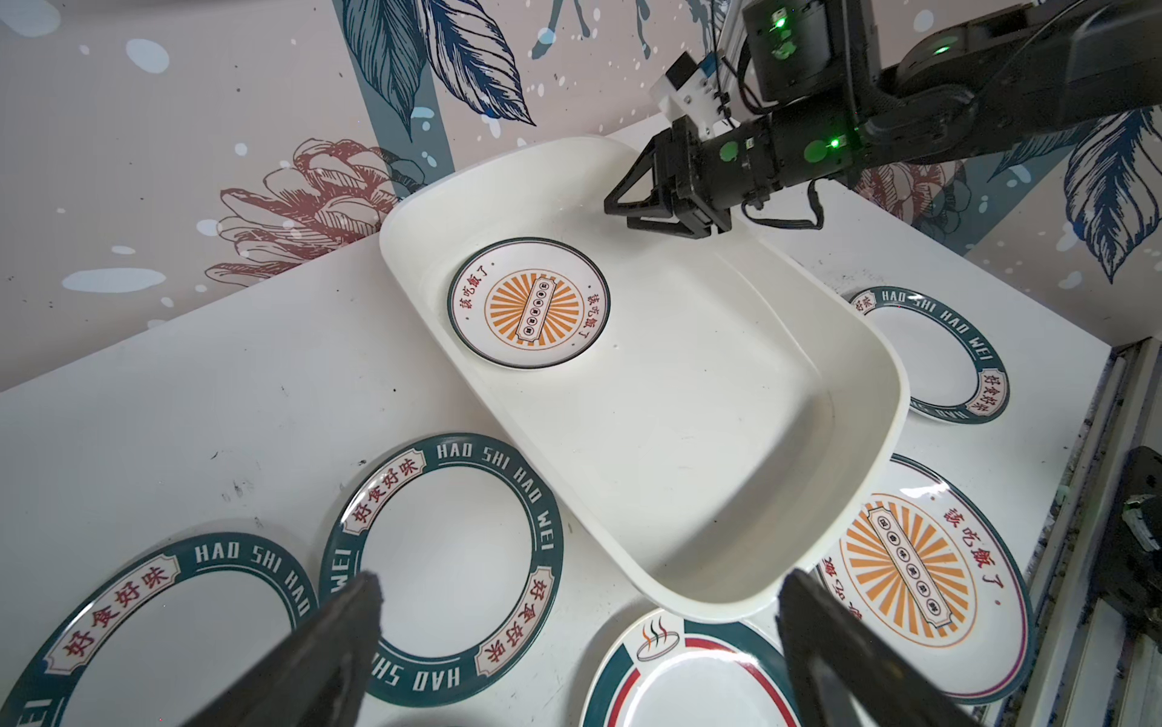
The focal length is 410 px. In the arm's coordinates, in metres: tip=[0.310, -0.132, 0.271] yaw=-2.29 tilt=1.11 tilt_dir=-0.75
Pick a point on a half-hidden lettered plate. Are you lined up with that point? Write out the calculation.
Half-hidden lettered plate: pixel (449, 521)
Going straight down, the gripper lands at: (553, 654)
Error right in the picture ~ -0.088 m
Error up in the picture ~ 0.087 m
Picture right, in the arm's axes = (cos(yaw), sin(yaw)) = (cos(-2.29), sin(-2.29)) = (-0.659, -0.752)
Picture up, in the arm's axes = (-sin(yaw), cos(yaw)) = (0.752, -0.659)
Move = error right * picture right + error up * picture up = -0.088 * (-0.659, -0.752) + 0.087 * (0.752, -0.659) = (0.123, 0.009) m
Goal = tip + move = (0.310, -0.132) + (0.123, 0.009) = (0.433, -0.123) m
Length of the move = sqrt(0.123**2 + 0.009**2) = 0.123 m
Lined up (within 0.02 m)? 0.123 >= 0.02, so no
